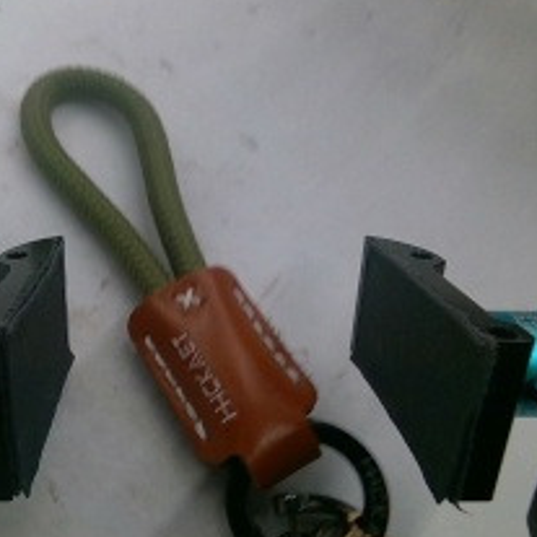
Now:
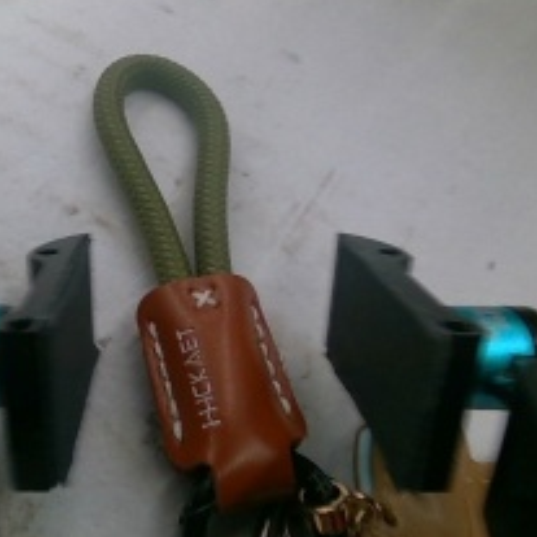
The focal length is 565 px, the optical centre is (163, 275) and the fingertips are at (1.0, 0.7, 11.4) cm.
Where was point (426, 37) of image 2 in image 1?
[408, 108]
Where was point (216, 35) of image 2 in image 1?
[172, 111]
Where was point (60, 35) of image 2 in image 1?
[1, 103]
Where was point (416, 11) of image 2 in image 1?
[398, 85]
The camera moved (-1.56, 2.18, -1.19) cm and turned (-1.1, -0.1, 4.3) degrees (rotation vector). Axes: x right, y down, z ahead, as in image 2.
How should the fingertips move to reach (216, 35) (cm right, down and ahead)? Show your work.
In image 1: (172, 111)
Lens distortion: small
Corrected for the turn = (172, 111) rotated by (1.1, 0.1, -4.3) degrees = (160, 99)
Shift in y = 99 - 35 = 64 px
Pixels from centre = 99 - 275 = -176 px
Depth = (focal length * move down - pixels from centre * move ahead) / shift = (565 * 2.18 - (-176) * (-1.19)) / 64 = (1231.7 - 209.44) / 64 = 1022.26 / 64 = 16.0 cm
Right of the camera = (x - centre x) * depth / focal length = (216 - 163) * 16.0 / 565 = 1.5 cm
Down from the camera = (y - centre y) * depth / focal length = (35 - 275) * 16.0 / 565 = -6.8 cm
From the fingertips = (right, down, depth) - fingertips = (1.5, -6.8, 16.0) - (1.0, 0.7, 11.4) = (0.5, -7.5, 4.6) cm
Would closing now pinch that exact spot? no
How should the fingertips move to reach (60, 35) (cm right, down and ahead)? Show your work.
In image 1: (1, 103)
Lens distortion: small
Corrected for the turn = (1, 103) rotated by (1.1, 0.1, -4.3) degrees = (-12, 104)
Shift in x = -12 - 60 = -72 px
Pixels from centre = -12 - 163 = -175 px
Depth = (focal length * move right - pixels from centre * move ahead) / shift = (565 * (-1.56) - (-175) * (-1.19)) / (-72) = (-881.4 - 208.25) / (-72) = -1089.65 / (-72) = 15.1 cm
Right of the camera = (x - centre x) * depth / focal length = (60 - 163) * 15.1 / 565 = -2.8 cm
Down from the camera = (y - centre y) * depth / focal length = (35 - 275) * 15.1 / 565 = -6.4 cm
From the fingertips = (right, down, depth) - fingertips = (-2.8, -6.4, 15.1) - (1.0, 0.7, 11.4) = (-3.8, -7.1, 3.7) cm
Would closing now pinch that exact spot? no
